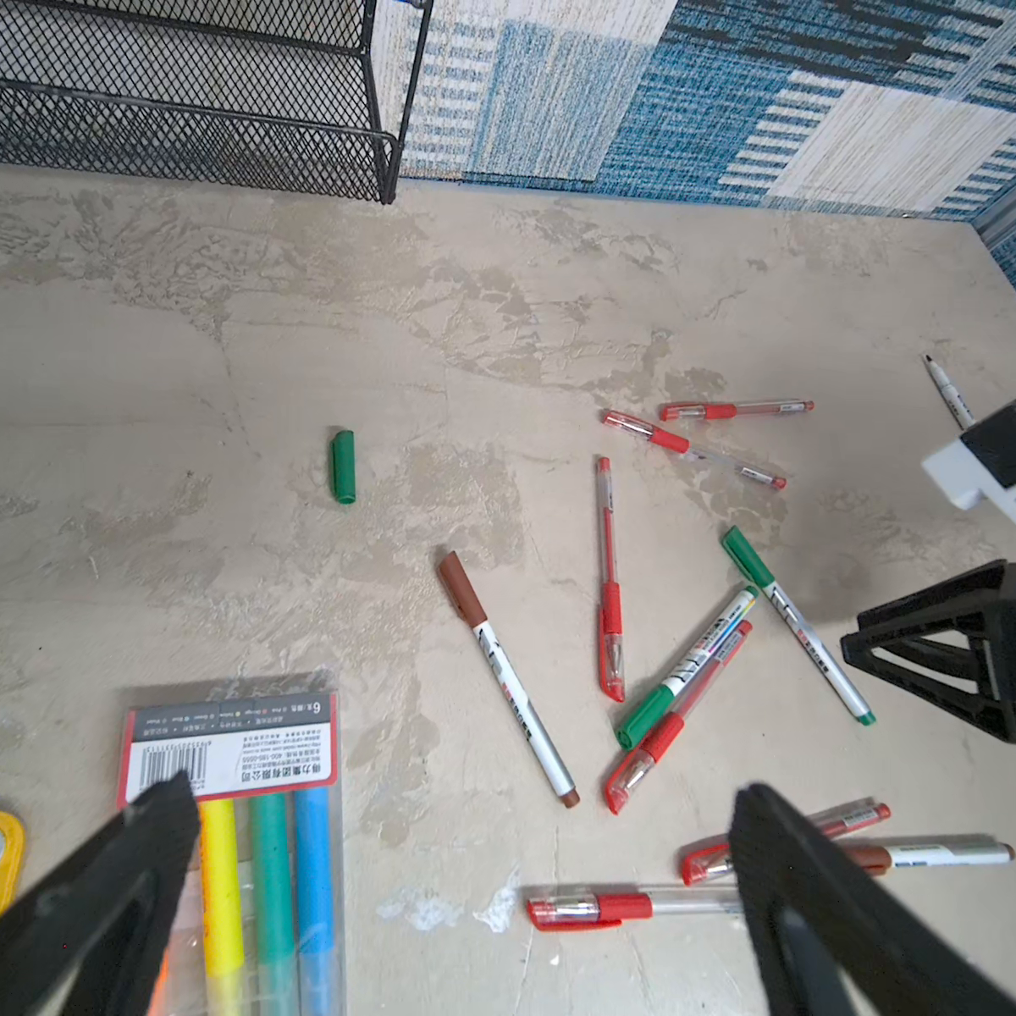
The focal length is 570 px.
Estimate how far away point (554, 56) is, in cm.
42.6
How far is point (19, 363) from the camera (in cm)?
31.9
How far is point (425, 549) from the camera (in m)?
0.336
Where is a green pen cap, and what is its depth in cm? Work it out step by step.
Pixel: (344, 463)
Opposite edges: (341, 431), (343, 504)
Size in the image = √((343 - 341)² + (504 - 431)²) = 73 px
Real size ≈ 4.2 cm
Depth = focal length × real size / size in the image = 570 × 4.2 / 73 = 32.8 cm
